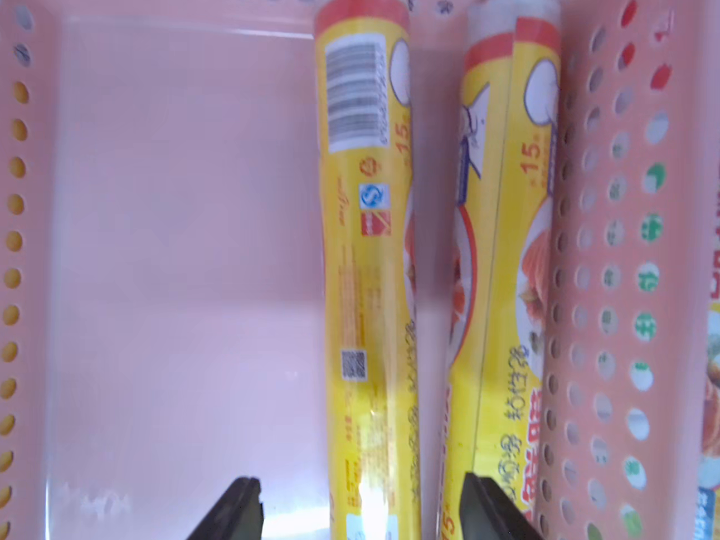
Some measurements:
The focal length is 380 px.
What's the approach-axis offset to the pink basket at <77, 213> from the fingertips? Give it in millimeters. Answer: About 112 mm.
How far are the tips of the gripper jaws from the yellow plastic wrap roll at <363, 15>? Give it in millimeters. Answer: About 158 mm.
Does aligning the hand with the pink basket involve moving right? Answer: No.
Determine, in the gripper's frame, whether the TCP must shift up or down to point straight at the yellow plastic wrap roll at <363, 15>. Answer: Up.
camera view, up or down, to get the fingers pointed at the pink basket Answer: Up.
